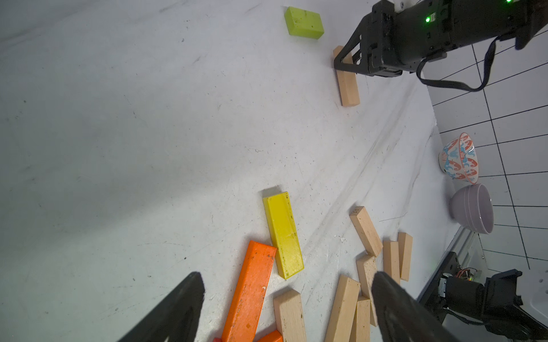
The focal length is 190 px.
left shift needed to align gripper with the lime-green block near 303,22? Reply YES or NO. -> NO
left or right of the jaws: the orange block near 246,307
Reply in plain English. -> Aligning the TCP with the orange block near 246,307 requires a shift to the left.
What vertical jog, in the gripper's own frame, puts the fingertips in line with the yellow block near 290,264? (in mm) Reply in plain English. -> In the end effector's frame, the vertical correction needed to align with the yellow block near 290,264 is 100 mm down.
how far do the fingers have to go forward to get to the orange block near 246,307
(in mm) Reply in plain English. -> Ignoring sideways offset, the orange block near 246,307 is ahead of the fingertips along the approach axis by 50 mm.
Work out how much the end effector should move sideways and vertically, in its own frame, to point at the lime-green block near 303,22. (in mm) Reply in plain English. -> Aligning the claw with the lime-green block near 303,22 in the tool frame takes 29 mm right and 144 mm up.
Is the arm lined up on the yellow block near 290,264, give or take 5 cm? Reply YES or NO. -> NO
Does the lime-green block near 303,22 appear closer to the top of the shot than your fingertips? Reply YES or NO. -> YES.
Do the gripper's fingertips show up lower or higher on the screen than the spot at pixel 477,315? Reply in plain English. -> In the photo, the gripper's fingertips appear higher than the spot at pixel 477,315.
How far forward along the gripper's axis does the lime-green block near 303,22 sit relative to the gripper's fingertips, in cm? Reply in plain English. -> The approach-axis offset between the TCP and the lime-green block near 303,22 is 27.9 cm.
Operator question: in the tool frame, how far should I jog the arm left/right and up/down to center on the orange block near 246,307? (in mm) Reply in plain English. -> The alignment correction needed for the orange block near 246,307 in the gripper frame is 37 mm left and 109 mm down.
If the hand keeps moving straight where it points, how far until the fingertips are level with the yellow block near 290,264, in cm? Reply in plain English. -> The gripper's remaining advance to be level with the yellow block near 290,264 is 9.0 cm.
